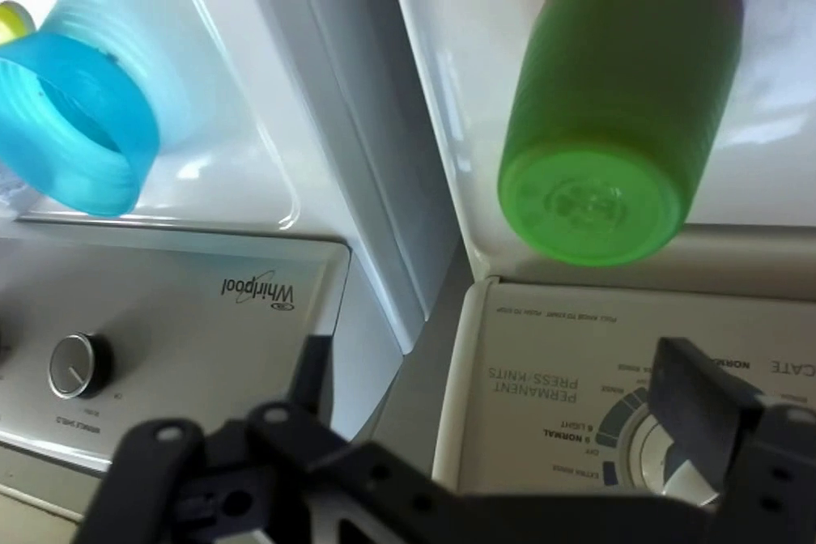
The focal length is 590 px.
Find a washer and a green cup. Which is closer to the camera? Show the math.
Washer: at (810, 187), depth ≈ 26.5 cm
Green cup: at (612, 134), depth ≈ 16.6 cm
Depths: 16.6 < 26.5
Closer to the camera: green cup
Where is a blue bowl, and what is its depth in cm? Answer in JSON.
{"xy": [57, 121], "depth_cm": 41.2}
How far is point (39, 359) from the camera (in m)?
0.493
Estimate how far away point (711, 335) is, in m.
0.301
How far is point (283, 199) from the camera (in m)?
0.402
